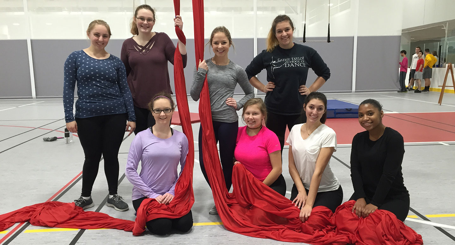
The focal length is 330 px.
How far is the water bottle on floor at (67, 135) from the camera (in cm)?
446.9
